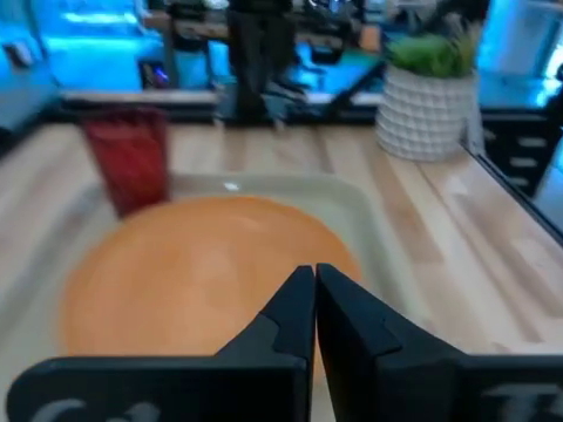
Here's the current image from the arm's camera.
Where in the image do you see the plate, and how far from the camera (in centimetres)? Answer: [204, 276], 37.0 cm
